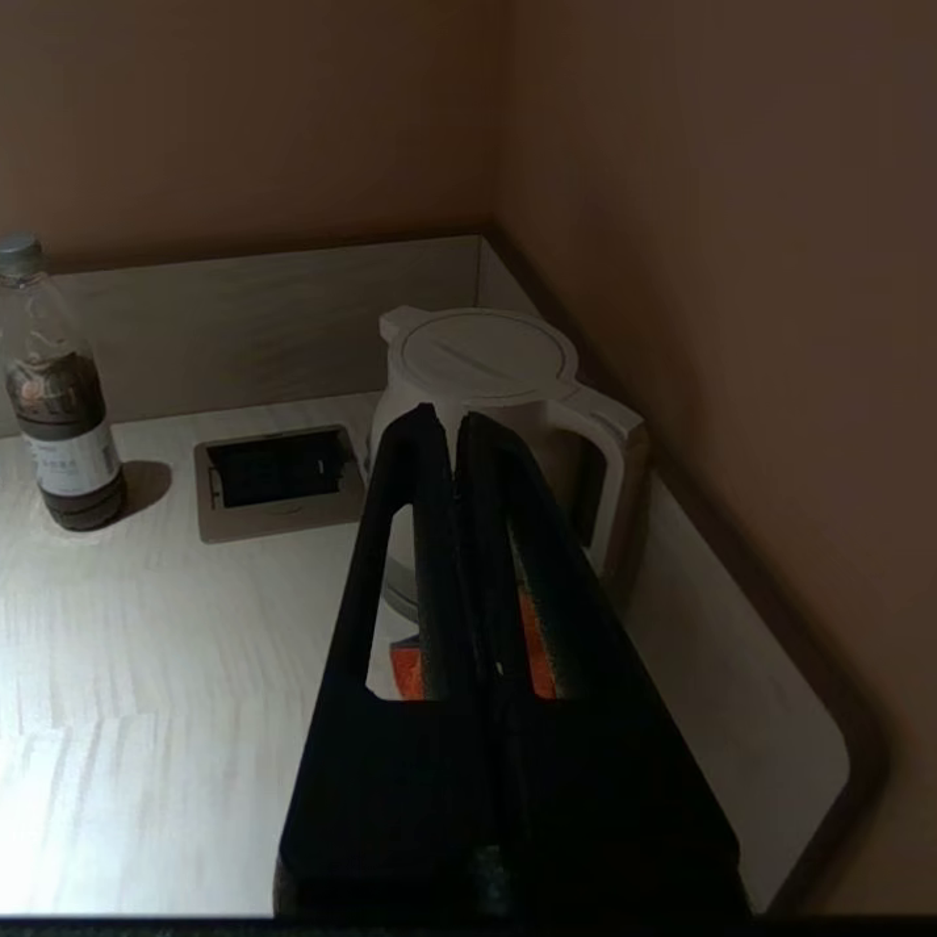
Measured from the camera, the dark bottle seen at (51, 379) is twenty-three inches away.
